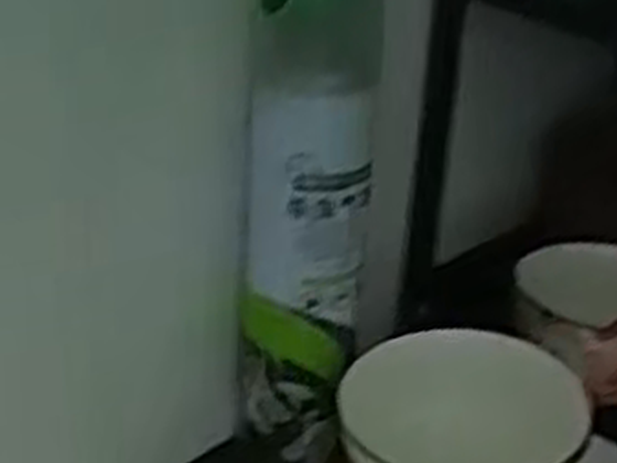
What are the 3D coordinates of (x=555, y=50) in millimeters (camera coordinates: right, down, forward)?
(160, -118, 864)

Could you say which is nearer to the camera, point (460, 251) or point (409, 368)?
point (409, 368)

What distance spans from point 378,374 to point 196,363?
0.132 m

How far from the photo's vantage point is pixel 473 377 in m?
0.721

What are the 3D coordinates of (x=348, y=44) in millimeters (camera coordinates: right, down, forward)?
(20, -96, 678)

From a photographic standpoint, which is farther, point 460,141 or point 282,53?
point 460,141

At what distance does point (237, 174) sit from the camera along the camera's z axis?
733mm

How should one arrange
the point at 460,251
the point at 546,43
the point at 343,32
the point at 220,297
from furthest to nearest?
the point at 460,251 > the point at 546,43 > the point at 220,297 > the point at 343,32

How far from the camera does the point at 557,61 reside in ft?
2.857

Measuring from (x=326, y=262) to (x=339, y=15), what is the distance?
5.32 inches

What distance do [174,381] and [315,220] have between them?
15.5 centimetres

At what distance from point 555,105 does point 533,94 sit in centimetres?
1.8

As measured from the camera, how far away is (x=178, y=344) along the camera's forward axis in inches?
30.83

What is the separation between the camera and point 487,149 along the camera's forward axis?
90.8cm

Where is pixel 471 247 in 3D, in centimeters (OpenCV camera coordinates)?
(11.7, 1.2, 94.9)

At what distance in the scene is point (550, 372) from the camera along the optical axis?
726mm

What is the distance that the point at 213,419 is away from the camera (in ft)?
2.675

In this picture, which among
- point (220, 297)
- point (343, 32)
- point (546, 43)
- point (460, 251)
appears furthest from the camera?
point (460, 251)

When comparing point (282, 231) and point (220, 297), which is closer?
point (282, 231)

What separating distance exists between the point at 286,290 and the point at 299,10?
0.153 m

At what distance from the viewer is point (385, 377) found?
71.2 cm

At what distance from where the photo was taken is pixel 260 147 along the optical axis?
70.1 cm

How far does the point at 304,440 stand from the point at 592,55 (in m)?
0.319
